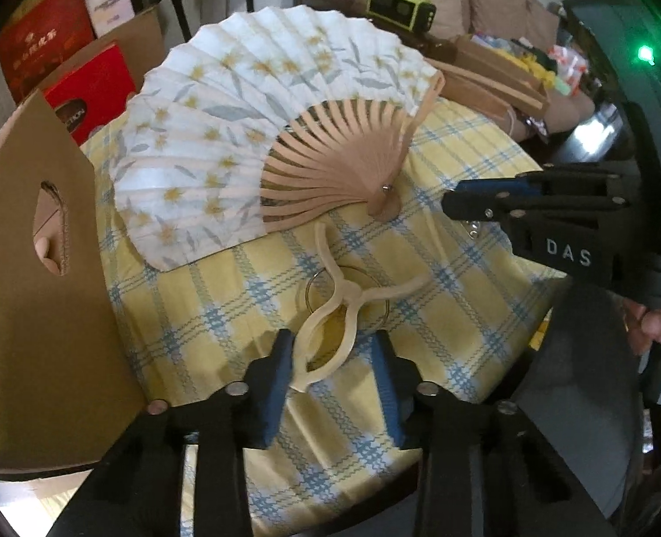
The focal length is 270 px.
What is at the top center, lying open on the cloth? It is a folding hand fan with a floral pattern.
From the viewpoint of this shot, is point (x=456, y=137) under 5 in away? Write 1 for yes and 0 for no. 0
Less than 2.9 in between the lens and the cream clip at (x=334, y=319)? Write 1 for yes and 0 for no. 0
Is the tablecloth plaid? Yes, the tablecloth has a plaid pattern.
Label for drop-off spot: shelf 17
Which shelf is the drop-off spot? Shelf 17
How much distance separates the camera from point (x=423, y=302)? about 5.5 in
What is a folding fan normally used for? Cooling yourself by moving air
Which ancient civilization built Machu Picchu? The Inca
